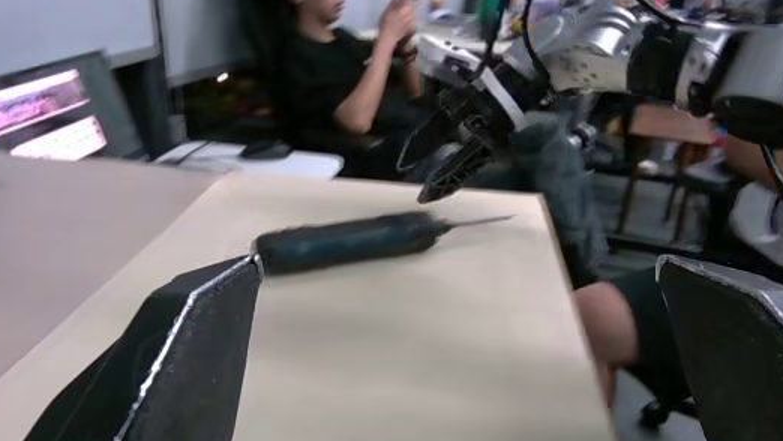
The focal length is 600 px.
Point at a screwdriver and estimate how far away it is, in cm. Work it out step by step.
Pixel: (303, 248)
Edge pixels: (379, 217), (386, 257)
Size in the image = √((386 − 379)² + (257 − 217)²) = 41 px
True size ≈ 3.7 cm
Depth = focal length × true size ÷ size in the image = 600 × 3.7 ÷ 41 = 54.1 cm
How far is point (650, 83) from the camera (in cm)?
44.1
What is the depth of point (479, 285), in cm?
51.4
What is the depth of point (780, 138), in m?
0.381
